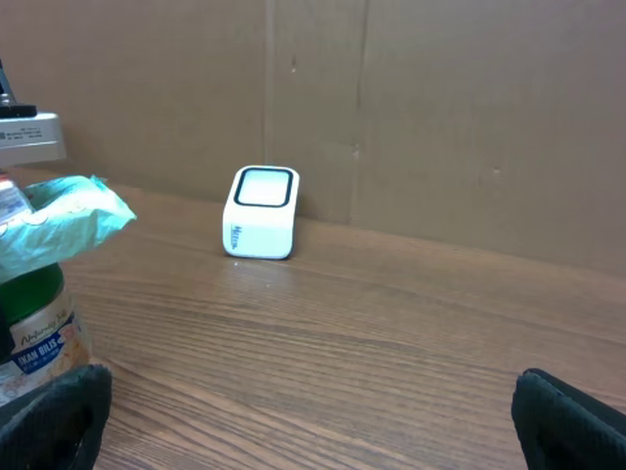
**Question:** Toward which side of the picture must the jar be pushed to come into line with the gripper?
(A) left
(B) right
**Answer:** (B) right

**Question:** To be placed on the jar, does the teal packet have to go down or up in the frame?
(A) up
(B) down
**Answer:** (B) down

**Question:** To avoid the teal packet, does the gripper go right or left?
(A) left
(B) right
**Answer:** (B) right

